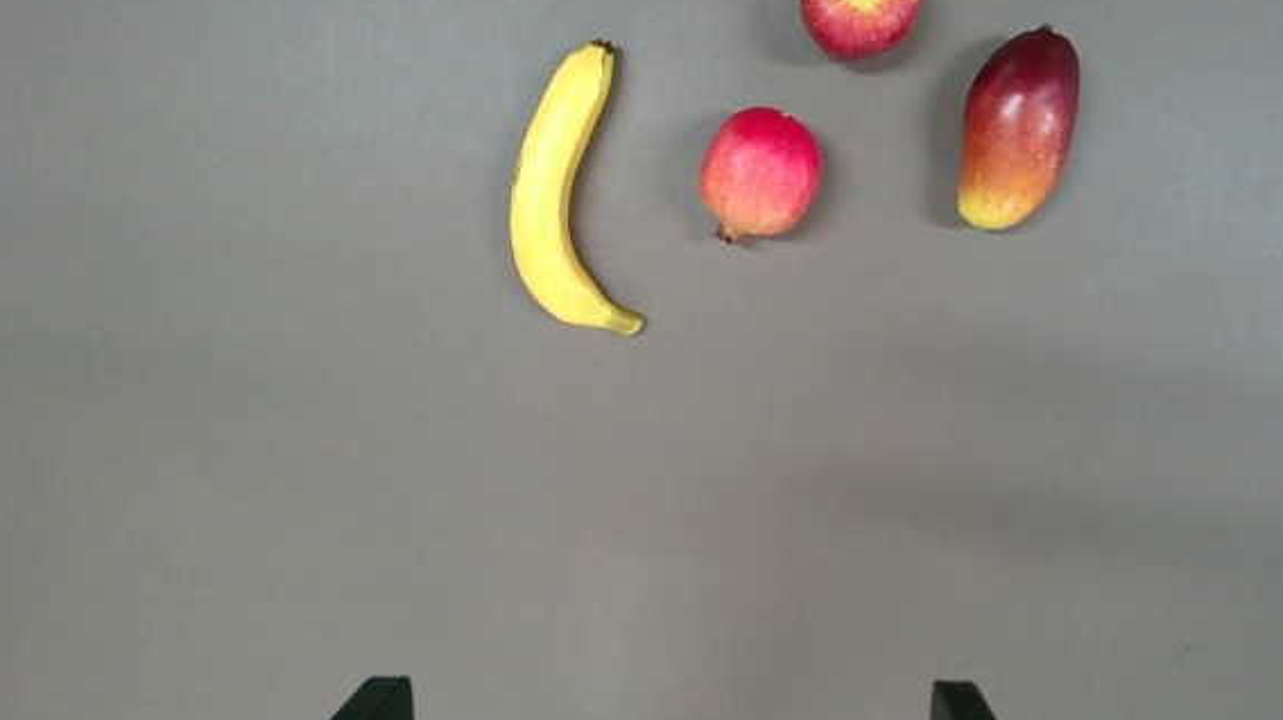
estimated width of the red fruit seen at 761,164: 3.0 inches
